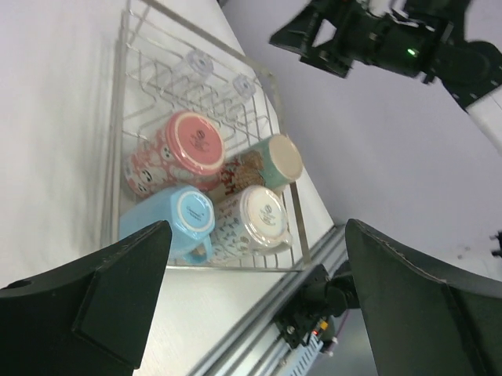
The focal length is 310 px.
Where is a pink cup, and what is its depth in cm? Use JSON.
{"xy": [185, 152], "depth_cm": 34.6}
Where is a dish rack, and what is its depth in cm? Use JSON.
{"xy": [155, 37], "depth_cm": 59.5}
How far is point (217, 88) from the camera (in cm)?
67.1
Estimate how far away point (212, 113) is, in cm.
62.3
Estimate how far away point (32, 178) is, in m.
0.359
